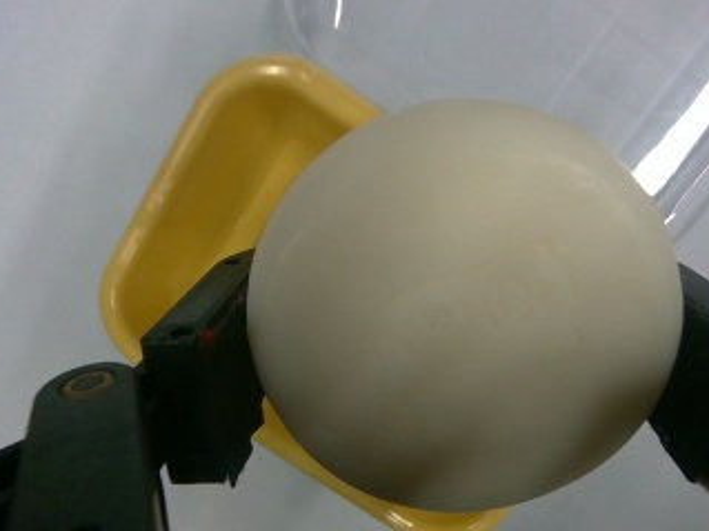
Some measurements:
[request] How far does the camera sit from the lid @ <596, 65>?
A) 13.7 cm B) 9.6 cm
[reply] A) 13.7 cm
[request] By what amount is the shallow yellow tray @ <212, 207> deeper than the smooth cream-white ball @ <463, 303>?
A) 13.2 cm B) 9.2 cm
[reply] B) 9.2 cm
[request] Now determine: the surface at <454, 209> or the surface at <621, 23>, which is farther from the camera?
A) the surface at <621, 23> B) the surface at <454, 209>
[reply] A) the surface at <621, 23>
[request] Please give distance of the surface at <641, 241> from the shallow yellow tray @ <212, 207>.
A) 6.7 cm B) 12.3 cm
[reply] B) 12.3 cm
[request] So how far away from us is the surface at <641, 241> in this picture?
A) 3.5 cm B) 10.6 cm C) 6.1 cm
[reply] C) 6.1 cm
[request] What's farther from the viewpoint: the surface at <510, 236> or the surface at <247, 94>?
A) the surface at <247, 94> B) the surface at <510, 236>
[reply] A) the surface at <247, 94>
